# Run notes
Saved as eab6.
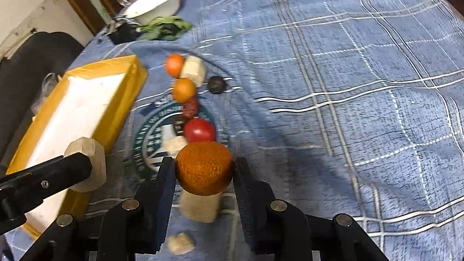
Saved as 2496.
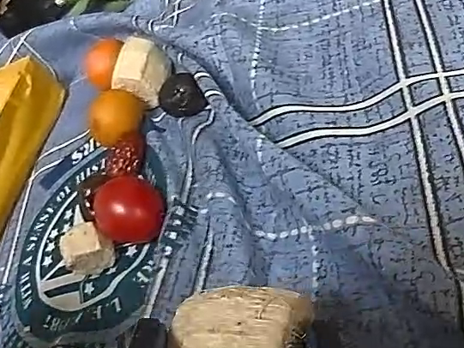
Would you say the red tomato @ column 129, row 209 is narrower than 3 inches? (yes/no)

yes

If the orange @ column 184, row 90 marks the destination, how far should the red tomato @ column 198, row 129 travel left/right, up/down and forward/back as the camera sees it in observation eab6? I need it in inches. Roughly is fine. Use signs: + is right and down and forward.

[-1, -2, +2]

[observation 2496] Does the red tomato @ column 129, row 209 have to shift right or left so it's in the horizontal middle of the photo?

right

